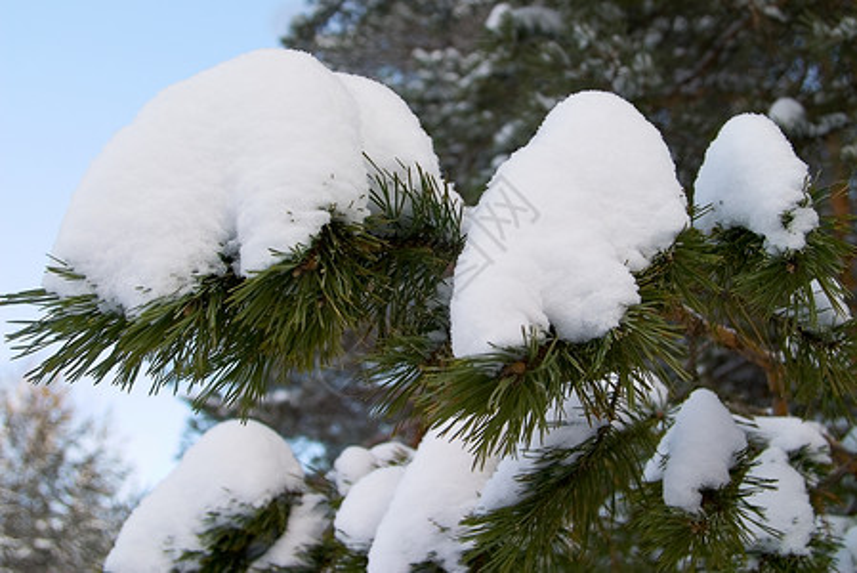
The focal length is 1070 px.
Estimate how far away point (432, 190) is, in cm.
78.3
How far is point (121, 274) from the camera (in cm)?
70.3
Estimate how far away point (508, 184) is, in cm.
72.7
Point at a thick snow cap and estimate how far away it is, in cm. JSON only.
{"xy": [231, 176], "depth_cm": 72.6}
